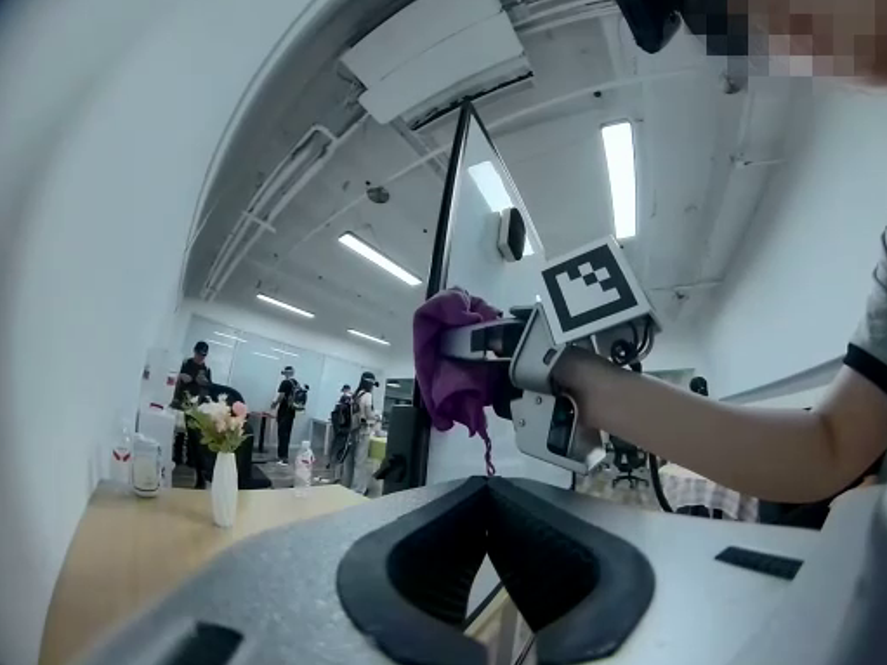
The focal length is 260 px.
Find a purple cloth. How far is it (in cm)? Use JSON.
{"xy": [457, 391], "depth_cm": 23.3}
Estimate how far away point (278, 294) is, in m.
4.53
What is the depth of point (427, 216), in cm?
311.6
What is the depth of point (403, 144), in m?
2.04
